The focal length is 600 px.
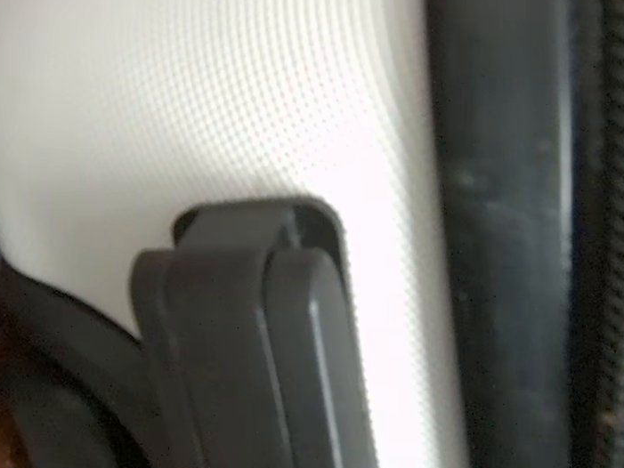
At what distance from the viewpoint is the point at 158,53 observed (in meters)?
0.071

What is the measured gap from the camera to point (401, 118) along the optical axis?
0.063 m

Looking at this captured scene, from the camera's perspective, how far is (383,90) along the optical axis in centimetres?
6.4

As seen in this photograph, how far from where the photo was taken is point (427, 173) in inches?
2.51

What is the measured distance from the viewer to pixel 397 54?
63 millimetres

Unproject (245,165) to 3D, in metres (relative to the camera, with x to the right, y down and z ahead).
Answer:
(-0.008, -0.007, 0.068)

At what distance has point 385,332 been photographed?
0.069 m

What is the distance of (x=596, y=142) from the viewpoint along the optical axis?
0.059 meters

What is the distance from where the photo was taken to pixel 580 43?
5.7 centimetres

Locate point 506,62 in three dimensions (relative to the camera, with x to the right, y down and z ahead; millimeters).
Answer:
(18, -15, 57)

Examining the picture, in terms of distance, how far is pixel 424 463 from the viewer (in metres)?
0.072

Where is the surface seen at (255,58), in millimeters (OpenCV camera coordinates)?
(-6, -18, 67)
